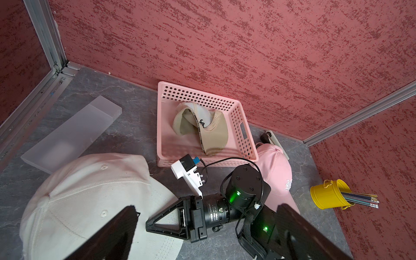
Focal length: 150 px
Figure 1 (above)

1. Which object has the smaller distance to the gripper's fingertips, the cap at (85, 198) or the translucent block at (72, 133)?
The cap.
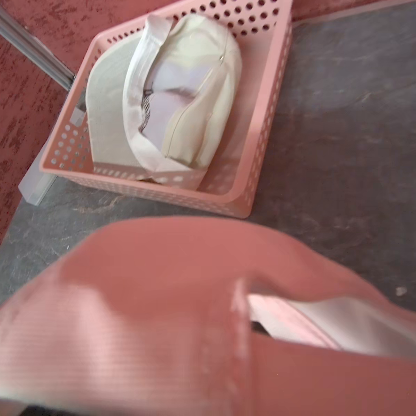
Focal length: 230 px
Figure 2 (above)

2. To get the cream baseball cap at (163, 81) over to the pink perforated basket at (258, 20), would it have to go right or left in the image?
Right.
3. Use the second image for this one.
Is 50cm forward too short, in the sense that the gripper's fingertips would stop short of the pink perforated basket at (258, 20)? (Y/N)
N.
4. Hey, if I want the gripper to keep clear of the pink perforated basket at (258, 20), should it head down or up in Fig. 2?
Down.
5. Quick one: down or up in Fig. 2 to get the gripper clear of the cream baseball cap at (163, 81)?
Down.
